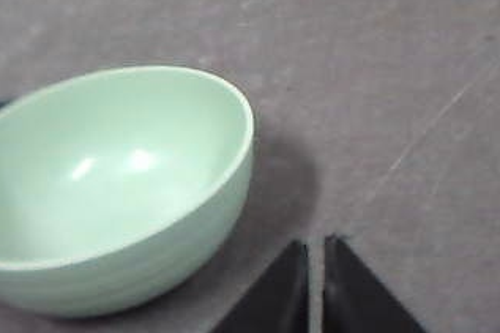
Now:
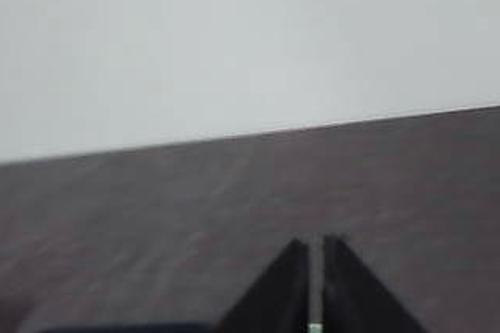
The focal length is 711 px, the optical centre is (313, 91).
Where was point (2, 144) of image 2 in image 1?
out of view
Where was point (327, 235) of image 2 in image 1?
[182, 23]
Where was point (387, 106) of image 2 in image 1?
out of view
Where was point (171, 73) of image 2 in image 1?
out of view
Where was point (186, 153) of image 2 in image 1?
out of view
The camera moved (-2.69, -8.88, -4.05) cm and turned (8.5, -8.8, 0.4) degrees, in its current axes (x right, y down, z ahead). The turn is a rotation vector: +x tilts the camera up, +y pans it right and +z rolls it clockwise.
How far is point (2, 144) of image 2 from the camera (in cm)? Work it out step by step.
Same point in image 1: out of view, so can't triangulate
Depth by eye ≈ 88.2 cm
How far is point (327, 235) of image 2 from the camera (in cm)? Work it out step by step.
Same point in image 1: (182, 23)
Lens distortion: small
Without the rotation = (182, 23) rotated by (-8.5, 8.8, -0.4) degrees = (293, 130)
Shift in y = 130 - 235 = -105 px
Pixels from centre = 130 - 91 = 39 px
Depth = (focal length × move down - pixels from centre × move ahead) / shift = (711 × (-8.88) - 39 × (-4.05)) / (-105) = (-6313.68 - (-157.95)) / (-105) = -6155.73 / (-105) = 58.6 cm
